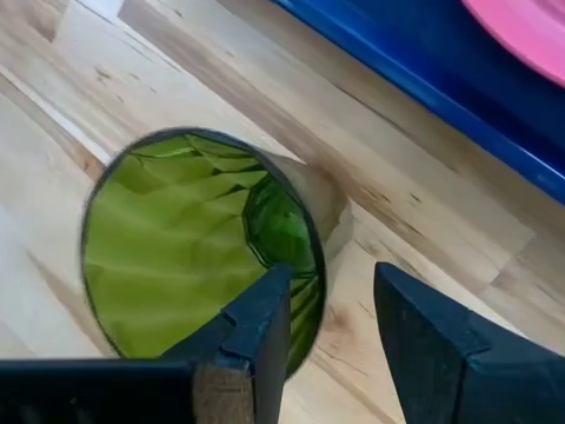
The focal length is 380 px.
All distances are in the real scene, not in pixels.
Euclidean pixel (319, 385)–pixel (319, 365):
0.013 m.
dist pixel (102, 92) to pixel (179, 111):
0.063 m.
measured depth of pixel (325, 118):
0.214 m.
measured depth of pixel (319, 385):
0.236 m.
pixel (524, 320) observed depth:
0.190 m.
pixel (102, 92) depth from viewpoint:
0.267 m.
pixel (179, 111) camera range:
0.247 m.
